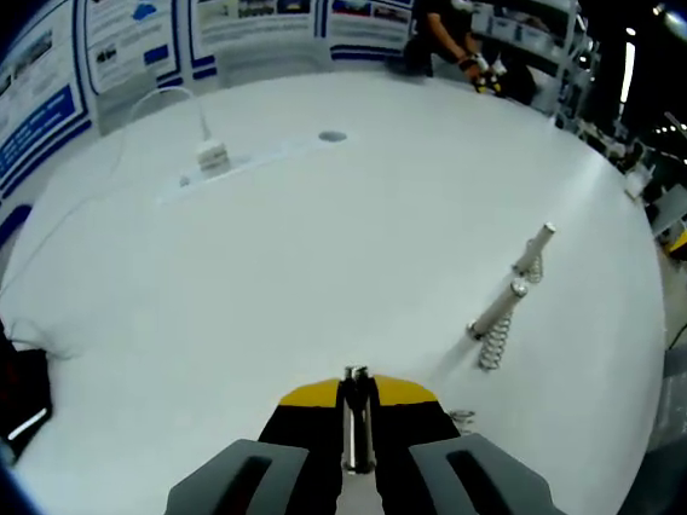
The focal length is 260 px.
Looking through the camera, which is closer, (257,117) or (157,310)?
(157,310)

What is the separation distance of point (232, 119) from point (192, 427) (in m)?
0.486

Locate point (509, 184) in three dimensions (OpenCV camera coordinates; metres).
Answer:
(0.241, -0.107, 0.306)

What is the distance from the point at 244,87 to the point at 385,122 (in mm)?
520

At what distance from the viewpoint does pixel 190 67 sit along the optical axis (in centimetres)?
114.8

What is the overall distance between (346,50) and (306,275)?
229.7 centimetres

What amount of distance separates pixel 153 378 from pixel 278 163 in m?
0.258

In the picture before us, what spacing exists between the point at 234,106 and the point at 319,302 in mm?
527

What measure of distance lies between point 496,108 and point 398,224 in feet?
2.912

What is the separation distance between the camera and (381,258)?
20.0 cm

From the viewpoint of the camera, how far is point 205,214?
0.224m

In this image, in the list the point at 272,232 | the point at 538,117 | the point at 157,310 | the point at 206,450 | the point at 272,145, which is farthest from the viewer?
the point at 538,117

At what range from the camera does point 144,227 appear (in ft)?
0.688

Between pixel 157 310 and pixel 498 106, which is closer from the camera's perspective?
pixel 157 310

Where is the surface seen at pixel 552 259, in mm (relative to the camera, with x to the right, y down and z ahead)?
(227, 1, 213)

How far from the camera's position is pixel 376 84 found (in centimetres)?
66.7

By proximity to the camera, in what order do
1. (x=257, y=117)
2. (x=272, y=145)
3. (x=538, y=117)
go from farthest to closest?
(x=538, y=117) → (x=257, y=117) → (x=272, y=145)

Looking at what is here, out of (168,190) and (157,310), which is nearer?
(157,310)

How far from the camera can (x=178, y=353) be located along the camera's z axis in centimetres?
13.7

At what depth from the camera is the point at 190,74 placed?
1.189m

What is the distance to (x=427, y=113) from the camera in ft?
1.584

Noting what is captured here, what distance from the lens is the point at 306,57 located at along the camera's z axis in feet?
2.326

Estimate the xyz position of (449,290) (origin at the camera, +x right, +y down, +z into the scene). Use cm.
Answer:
(8.0, 2.5, 18.3)
